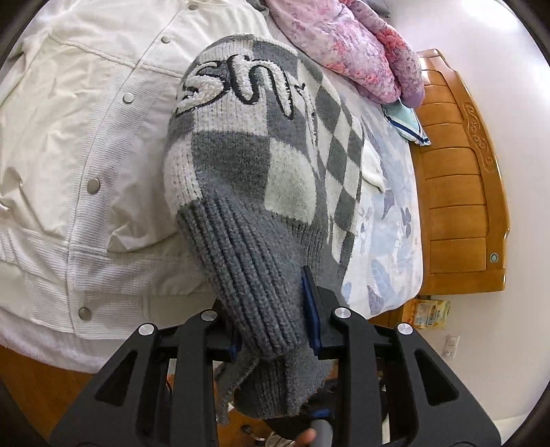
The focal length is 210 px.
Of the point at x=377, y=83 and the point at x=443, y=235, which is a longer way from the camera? point at x=443, y=235
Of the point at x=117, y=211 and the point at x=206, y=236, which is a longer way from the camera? point at x=117, y=211
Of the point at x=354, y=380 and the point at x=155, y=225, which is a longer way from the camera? point at x=155, y=225
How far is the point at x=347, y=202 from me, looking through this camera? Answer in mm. 260
